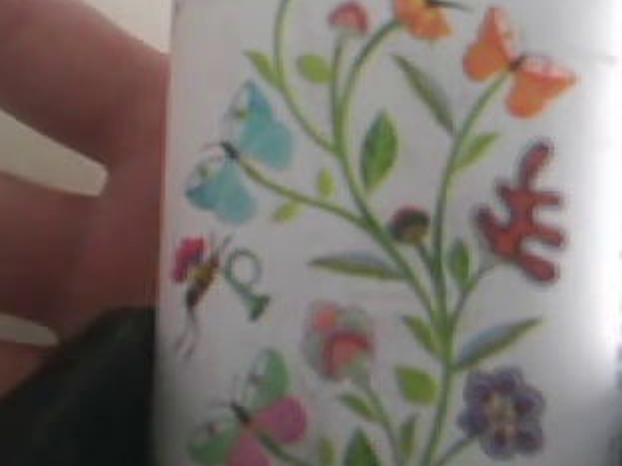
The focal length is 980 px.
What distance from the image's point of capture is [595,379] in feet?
0.310

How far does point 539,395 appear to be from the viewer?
3.64 inches

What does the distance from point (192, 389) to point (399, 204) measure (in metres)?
0.028

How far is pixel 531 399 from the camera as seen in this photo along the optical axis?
92 millimetres

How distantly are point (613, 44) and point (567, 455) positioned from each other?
3.9 centimetres

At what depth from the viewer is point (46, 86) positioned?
5.43 inches

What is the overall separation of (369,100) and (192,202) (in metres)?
0.021

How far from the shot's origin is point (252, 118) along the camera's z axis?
0.095 meters

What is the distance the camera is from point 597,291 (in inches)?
3.69

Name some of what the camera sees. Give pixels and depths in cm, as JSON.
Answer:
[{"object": "white flowered label", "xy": [419, 208], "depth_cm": 9.1}]

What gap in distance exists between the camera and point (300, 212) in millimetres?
93

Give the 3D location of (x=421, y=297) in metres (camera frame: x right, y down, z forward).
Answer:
(0.010, 0.006, 0.091)

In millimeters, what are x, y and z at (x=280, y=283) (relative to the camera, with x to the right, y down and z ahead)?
(-3, 5, 94)

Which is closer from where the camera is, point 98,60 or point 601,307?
point 601,307

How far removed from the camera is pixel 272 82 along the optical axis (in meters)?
0.094

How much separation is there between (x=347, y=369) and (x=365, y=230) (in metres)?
0.013

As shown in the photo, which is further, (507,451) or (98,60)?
(98,60)
